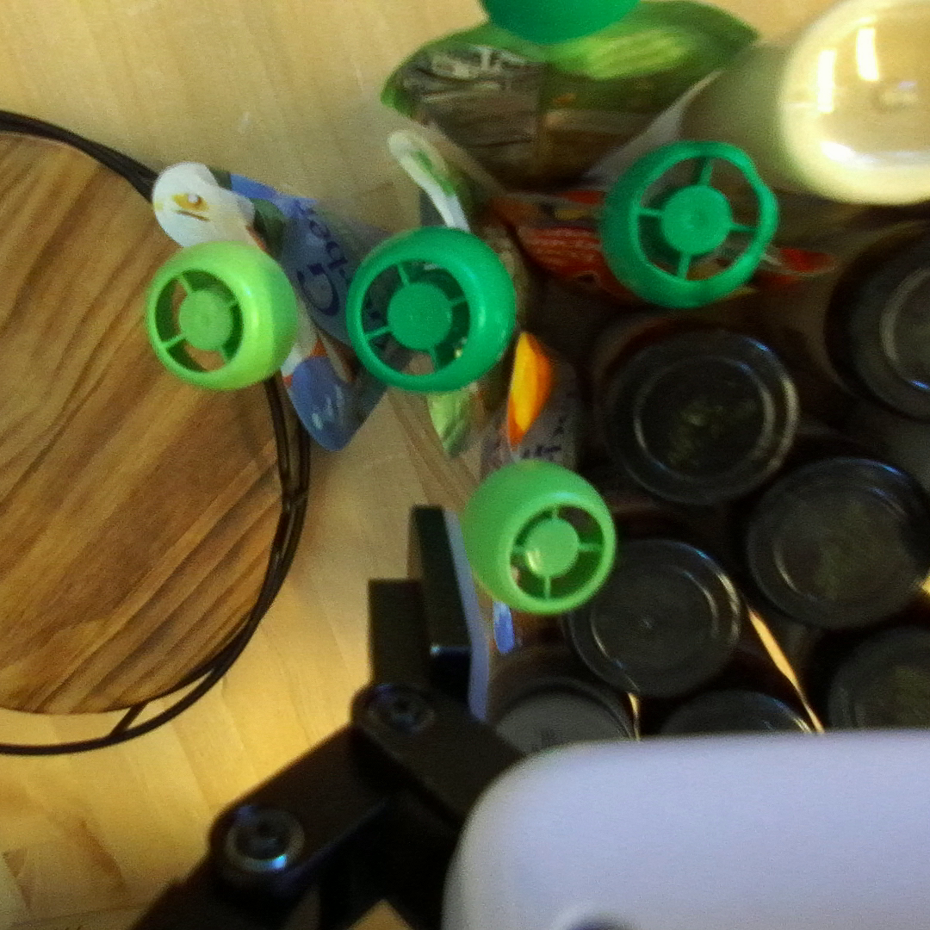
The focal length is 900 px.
If the jar lids and the pouch caps were swept rightward together in the camera's view, which of the pouch caps or the jar lids would be at the back, liable to be bumped from behind? The pouch caps.
Which side of the pouch caps, left or right as the camera sees it, would you poke so that it slides closer to the jar lids? Left.
If the photo were rotated a quarter turn counterclockwise, would the brown round tray located at (15, 431) end up nearer the bottom or top? Bottom.
